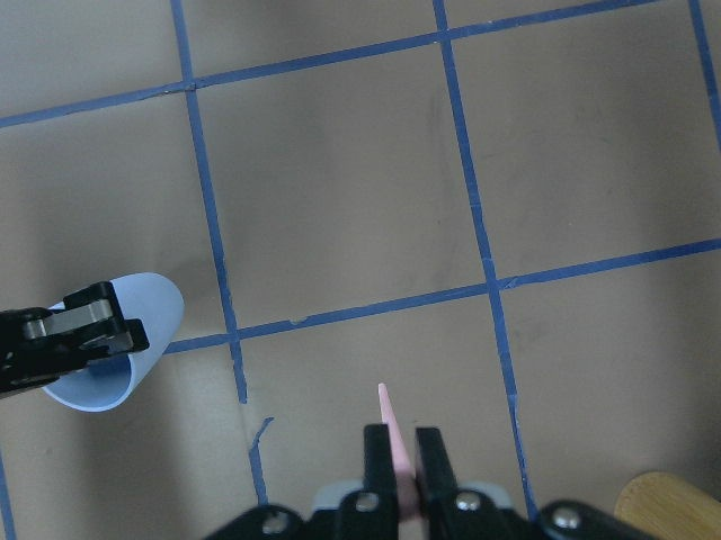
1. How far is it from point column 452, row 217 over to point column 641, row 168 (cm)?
Around 18.2 cm, point to point.
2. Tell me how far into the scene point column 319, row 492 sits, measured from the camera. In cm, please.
48.2 cm, roughly.
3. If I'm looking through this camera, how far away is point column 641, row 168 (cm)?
Looks like 48.3 cm.
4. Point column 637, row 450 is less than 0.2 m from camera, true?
no
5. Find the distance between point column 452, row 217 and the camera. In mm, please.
485 mm.
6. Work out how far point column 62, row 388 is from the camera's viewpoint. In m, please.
The camera is 0.351 m from point column 62, row 388.
